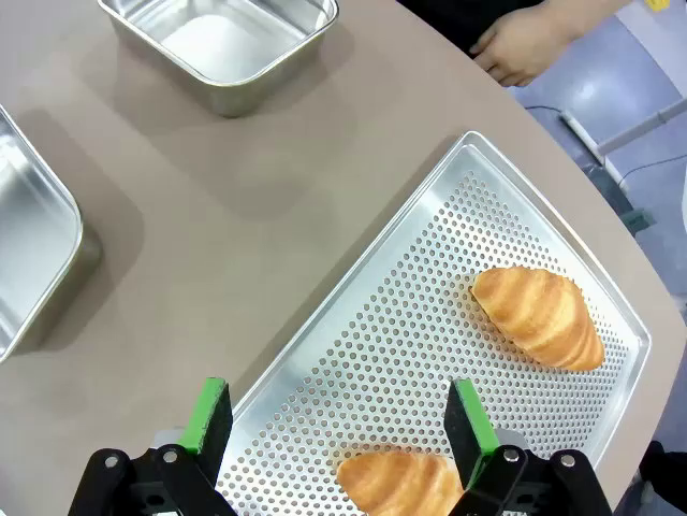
the perforated tray near [429, 270] z-depth: 0.28 metres
nearer to lens (the spot at pixel [99, 306] / the spot at pixel [619, 457]): The spot at pixel [99, 306]
the spot at pixel [169, 289] depth estimate: 0.25 metres
range to the spot at pixel [60, 345]: 0.22 metres
the spot at pixel [469, 177] ↔ the perforated tray near [429, 270] distance: 0.09 metres
measured depth of the spot at pixel [251, 203]: 0.27 metres
